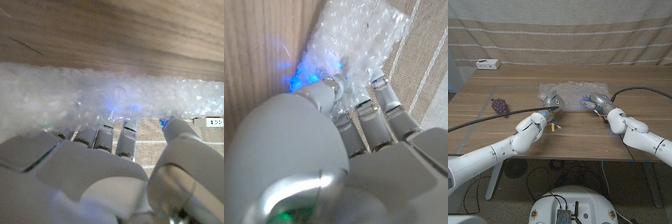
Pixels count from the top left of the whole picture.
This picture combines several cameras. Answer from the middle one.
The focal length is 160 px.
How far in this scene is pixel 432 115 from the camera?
0.54 meters

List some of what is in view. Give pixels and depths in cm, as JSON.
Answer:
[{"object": "bubble wrap", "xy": [357, 27], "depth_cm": 13.4}]

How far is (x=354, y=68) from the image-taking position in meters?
0.14

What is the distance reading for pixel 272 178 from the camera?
45 mm

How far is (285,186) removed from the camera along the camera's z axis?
46mm

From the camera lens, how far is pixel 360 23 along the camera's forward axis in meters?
0.13

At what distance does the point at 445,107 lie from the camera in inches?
20.42

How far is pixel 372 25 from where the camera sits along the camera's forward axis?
134 millimetres

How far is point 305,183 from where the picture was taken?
0.05 metres
